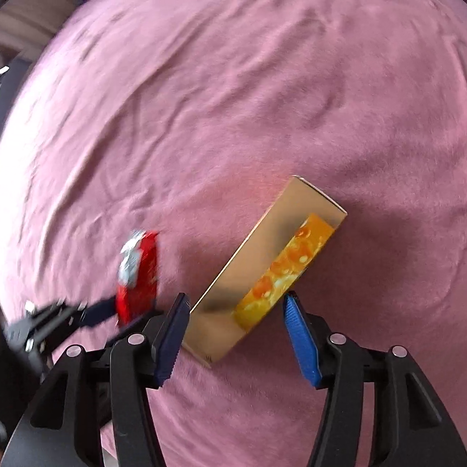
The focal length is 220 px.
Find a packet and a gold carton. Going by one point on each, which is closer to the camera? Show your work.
Packet: pixel (138, 280), depth ~ 14.8 cm
Gold carton: pixel (266, 266), depth ~ 11.7 cm
Depths: 11.7 < 14.8
Closer to the camera: gold carton
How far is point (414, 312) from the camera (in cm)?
11.6
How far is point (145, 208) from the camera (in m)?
0.187
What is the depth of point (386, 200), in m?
0.124
